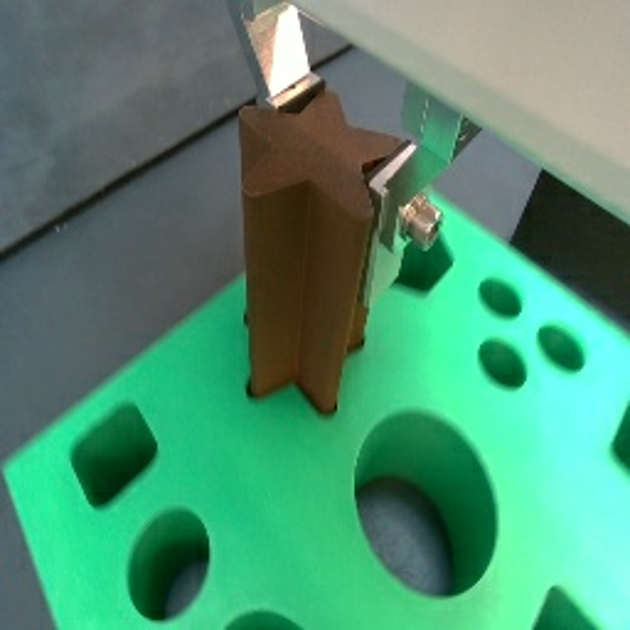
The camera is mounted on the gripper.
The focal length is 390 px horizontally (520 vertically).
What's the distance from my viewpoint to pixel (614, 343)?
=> Approximately 0.174 m
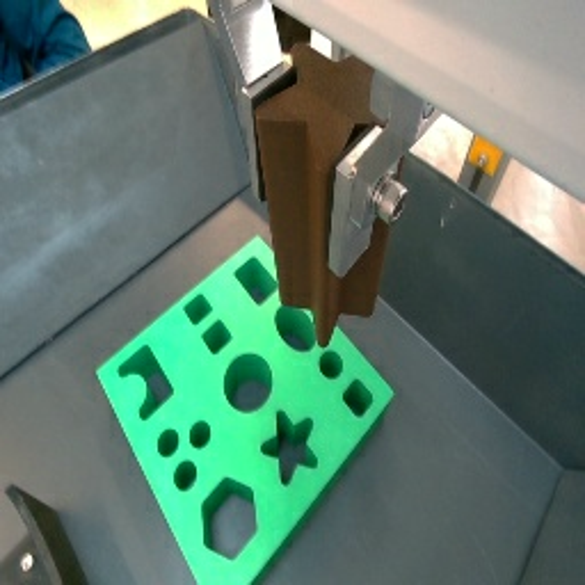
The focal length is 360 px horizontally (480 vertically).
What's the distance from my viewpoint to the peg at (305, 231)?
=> Approximately 0.158 m
